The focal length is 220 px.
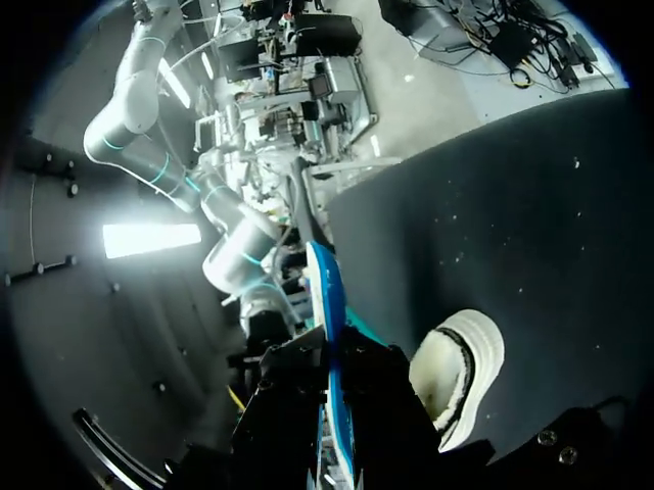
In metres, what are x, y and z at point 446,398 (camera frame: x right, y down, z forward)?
(0.100, 0.131, 0.138)

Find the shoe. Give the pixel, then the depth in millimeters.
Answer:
[459, 368], 133 millimeters

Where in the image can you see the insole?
[324, 305]

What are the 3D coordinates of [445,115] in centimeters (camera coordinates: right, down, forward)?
(58.1, -70.4, 85.0)

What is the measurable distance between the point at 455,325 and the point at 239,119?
185.4 cm

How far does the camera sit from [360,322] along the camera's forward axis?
0.602 metres

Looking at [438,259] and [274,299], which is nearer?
[438,259]

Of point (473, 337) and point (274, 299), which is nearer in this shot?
point (473, 337)

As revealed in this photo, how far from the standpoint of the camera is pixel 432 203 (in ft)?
0.668

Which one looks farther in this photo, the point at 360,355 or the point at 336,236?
the point at 336,236

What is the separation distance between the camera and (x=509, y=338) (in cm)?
12.6

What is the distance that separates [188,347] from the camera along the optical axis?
9.592 ft

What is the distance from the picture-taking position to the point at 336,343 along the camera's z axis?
0.098m

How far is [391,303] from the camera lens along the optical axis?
36.8 cm

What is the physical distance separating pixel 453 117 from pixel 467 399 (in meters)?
1.152

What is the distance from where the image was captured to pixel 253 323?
323 mm

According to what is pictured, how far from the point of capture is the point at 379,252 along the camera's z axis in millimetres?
372

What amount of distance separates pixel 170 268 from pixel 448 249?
394.6 cm

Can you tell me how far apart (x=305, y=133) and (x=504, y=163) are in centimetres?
329.5
